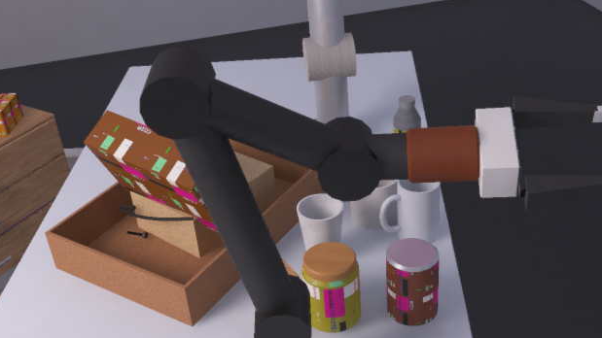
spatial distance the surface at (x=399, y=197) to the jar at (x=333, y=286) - 238 mm
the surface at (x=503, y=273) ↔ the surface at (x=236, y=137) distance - 1923 mm
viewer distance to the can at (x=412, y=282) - 1033 mm
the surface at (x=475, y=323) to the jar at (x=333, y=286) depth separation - 1304 mm
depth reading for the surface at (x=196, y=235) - 1224 mm
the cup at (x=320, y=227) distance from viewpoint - 1152 mm
